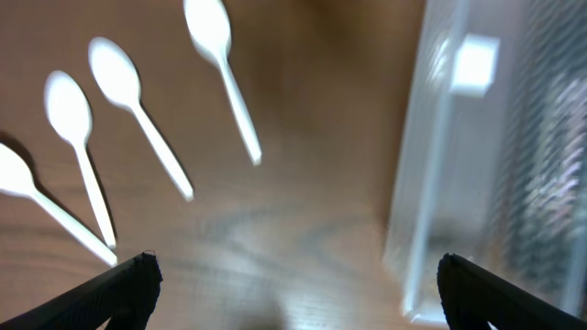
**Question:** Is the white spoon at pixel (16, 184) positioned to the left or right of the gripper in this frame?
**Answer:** Left

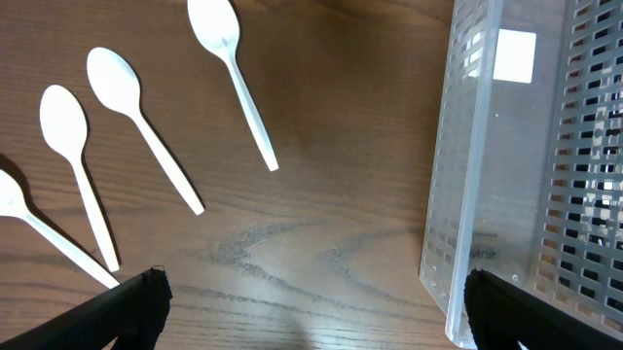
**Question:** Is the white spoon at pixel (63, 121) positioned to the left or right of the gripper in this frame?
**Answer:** Left

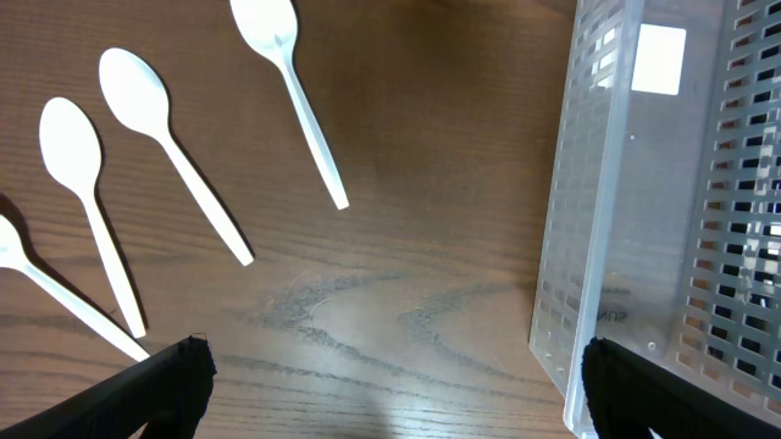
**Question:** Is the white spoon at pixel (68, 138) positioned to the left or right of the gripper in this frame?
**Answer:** Left

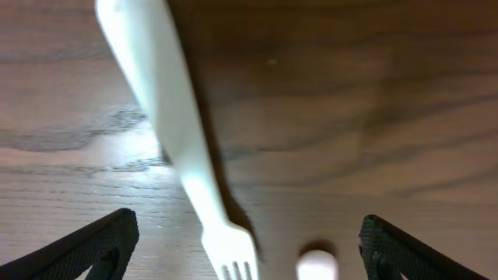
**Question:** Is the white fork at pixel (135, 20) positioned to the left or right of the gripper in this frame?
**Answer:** Left

